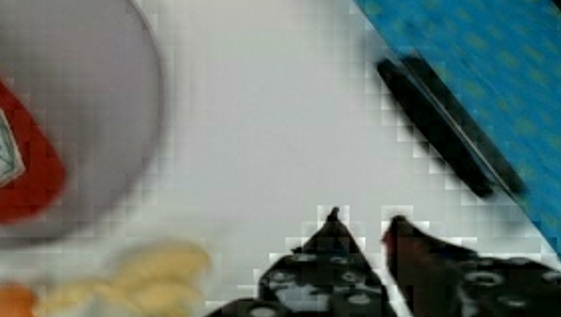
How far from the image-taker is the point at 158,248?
1.630 ft

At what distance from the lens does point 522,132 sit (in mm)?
490

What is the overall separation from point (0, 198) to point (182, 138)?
140 millimetres

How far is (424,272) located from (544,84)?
39.2cm

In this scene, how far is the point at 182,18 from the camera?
0.487m

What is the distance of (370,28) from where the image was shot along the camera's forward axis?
495 millimetres

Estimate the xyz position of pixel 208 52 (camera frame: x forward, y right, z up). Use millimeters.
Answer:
(491, -57, 84)

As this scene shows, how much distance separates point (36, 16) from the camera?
47.0 cm

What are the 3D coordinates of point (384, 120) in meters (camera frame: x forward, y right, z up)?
(0.501, 0.082, 0.030)

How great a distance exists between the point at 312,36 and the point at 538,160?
0.648 feet

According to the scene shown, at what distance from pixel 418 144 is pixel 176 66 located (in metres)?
0.201

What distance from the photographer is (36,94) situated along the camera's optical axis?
0.475 metres

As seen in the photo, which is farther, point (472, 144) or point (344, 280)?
point (472, 144)

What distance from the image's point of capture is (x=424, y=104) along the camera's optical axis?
0.495 m

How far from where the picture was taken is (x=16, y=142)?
1.425 feet

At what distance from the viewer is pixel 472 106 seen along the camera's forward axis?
49.1cm

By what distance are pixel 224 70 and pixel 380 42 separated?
125mm

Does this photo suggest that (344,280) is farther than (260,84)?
No

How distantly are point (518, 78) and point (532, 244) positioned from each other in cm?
13.3

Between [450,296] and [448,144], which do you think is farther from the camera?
[448,144]

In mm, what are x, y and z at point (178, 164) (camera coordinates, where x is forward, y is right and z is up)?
(497, -82, -5)
